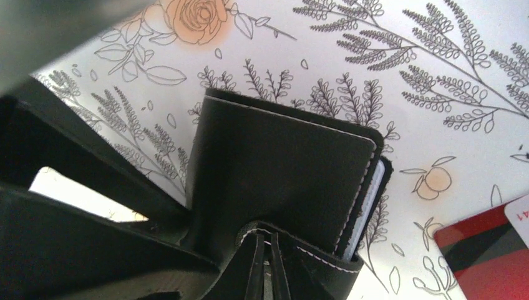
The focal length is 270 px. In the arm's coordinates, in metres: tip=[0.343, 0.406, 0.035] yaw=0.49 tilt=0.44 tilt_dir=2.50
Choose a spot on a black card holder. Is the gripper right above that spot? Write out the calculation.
Black card holder: pixel (274, 169)
Where the gripper would land: (272, 246)
Gap right in the picture ≈ 0.001 m
Gap up in the picture ≈ 0.028 m
Picture right, in the arm's axes = (cos(yaw), sin(yaw)) = (cos(0.49), sin(0.49)) = (0.882, 0.471)
Picture up, in the arm's axes = (-sin(yaw), cos(yaw)) = (-0.471, 0.882)
Move = gap right * picture right + gap up * picture up = 0.001 * (0.882, 0.471) + 0.028 * (-0.471, 0.882) = (-0.012, 0.025) m
Goal = tip + move = (0.343, 0.406) + (-0.012, 0.025) = (0.331, 0.431) m
Distance to move = sqrt((-0.012)^2 + 0.025^2) = 0.028 m
Lined up (within 0.02 m)? 0.028 >= 0.02, so no
